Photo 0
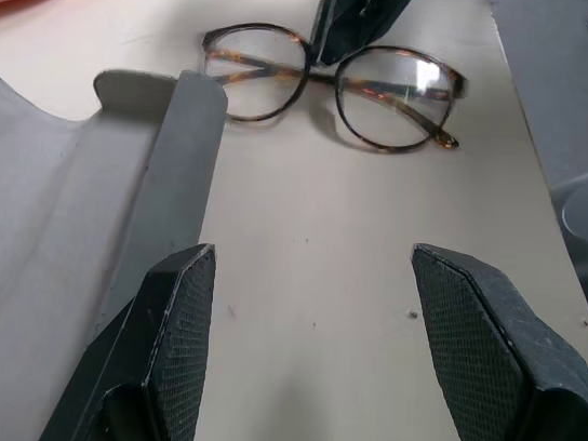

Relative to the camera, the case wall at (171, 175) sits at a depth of 149 millimeters.
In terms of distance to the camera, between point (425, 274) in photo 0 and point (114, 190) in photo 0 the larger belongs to point (114, 190) in photo 0.
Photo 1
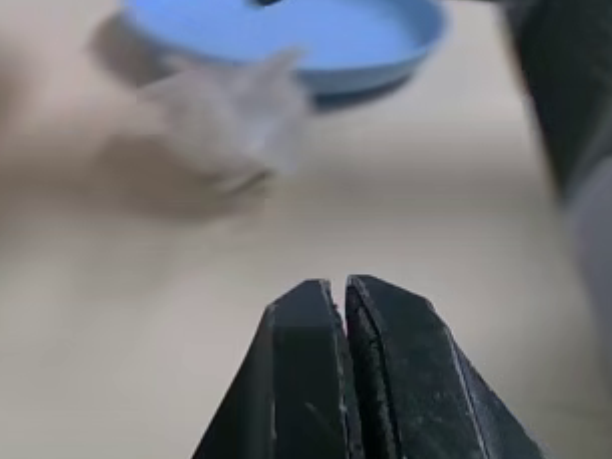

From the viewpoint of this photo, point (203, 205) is 333 millimeters away.
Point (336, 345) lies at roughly 77 millimeters from the camera.
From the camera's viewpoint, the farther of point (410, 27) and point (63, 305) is point (410, 27).
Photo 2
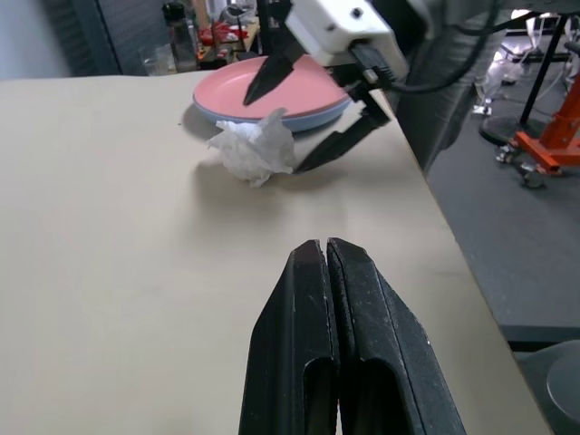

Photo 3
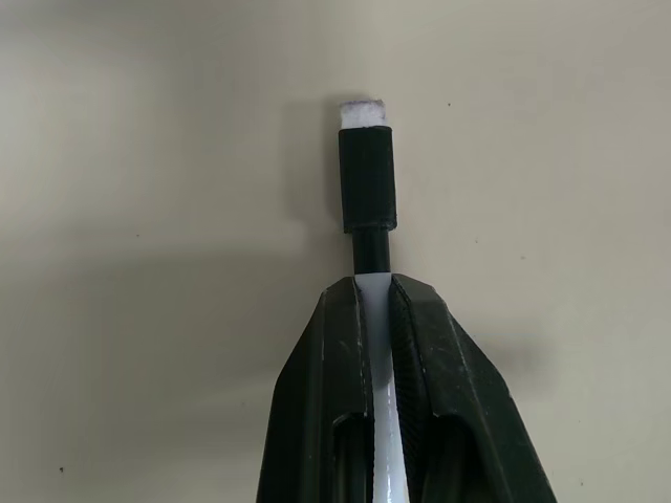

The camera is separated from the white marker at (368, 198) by 92 millimeters.
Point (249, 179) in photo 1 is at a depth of 342 millimeters.
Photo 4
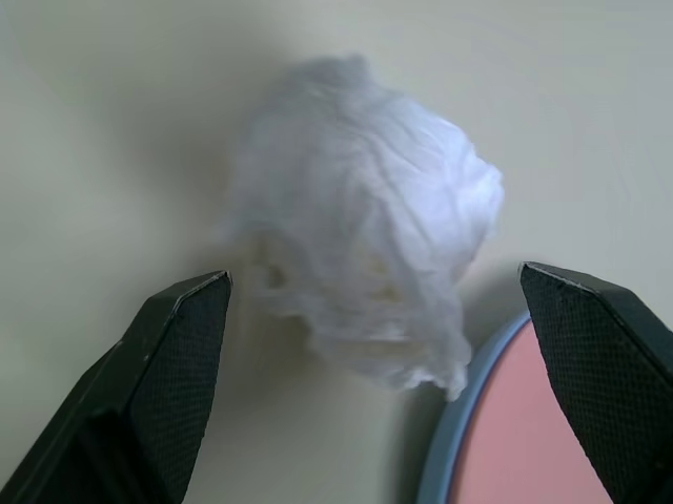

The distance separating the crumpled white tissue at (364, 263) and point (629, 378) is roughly 48 millimeters.
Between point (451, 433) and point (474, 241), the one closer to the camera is point (474, 241).
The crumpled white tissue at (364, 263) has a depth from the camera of 86 millimeters.
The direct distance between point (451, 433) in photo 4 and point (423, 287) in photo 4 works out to 62 millimeters.
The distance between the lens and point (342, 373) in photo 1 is 73 millimeters.
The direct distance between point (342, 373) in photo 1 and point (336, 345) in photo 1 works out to 4 millimeters.
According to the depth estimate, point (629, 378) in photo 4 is 64 millimeters from the camera.
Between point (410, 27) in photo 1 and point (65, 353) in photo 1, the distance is 326 millimeters.
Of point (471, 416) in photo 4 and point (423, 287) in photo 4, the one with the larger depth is point (471, 416) in photo 4.
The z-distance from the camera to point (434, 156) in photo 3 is 104 millimeters.
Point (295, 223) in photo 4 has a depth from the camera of 89 millimeters.
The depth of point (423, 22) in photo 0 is 252 millimeters.
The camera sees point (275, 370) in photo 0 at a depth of 132 millimeters.
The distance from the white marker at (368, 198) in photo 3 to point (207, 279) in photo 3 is 43 millimeters.
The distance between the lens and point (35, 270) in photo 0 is 149 millimeters.
